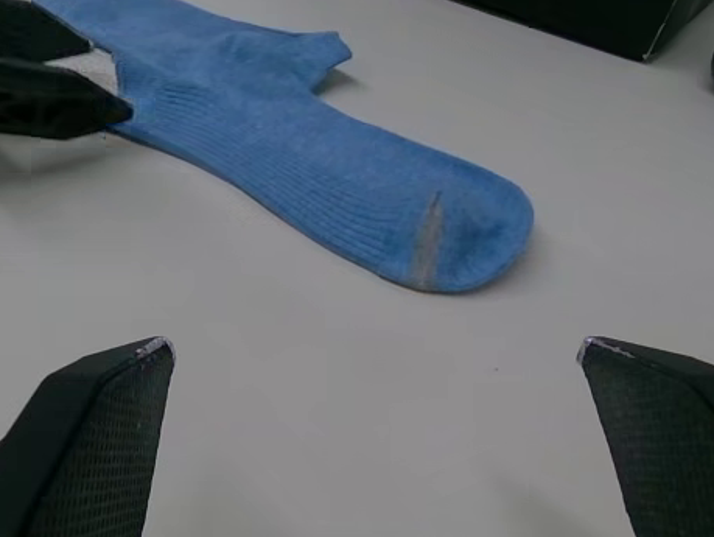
Is the separation between the point at (490, 523) and the camera under 8cm?
Answer:
No.
Distance, the point at (439, 186) to the point at (341, 173) (cm)? Digits only.
Answer:
4.1
How far from the camera would you say the point at (528, 270) is (cm)? Digits only.
Answer:
23.4
Give the 3D distance separating the point at (416, 179) and the point at (528, 270). Give it in cm. Digits only.
Answer:
5.8
In this picture, how far from the camera is the point at (126, 111) (cm)? Digits only.
Answer:
26.4
Is it the point at (416, 179) or the point at (539, 50) that's farther from the camera?
Answer:
point at (539, 50)
How far from the camera would you say the point at (341, 173) is (cm)? Digits only.
Answer:
25.6
Looking at this photo, what's the depth of the point at (439, 186) (cm)? Digits only.
Answer:
24.9
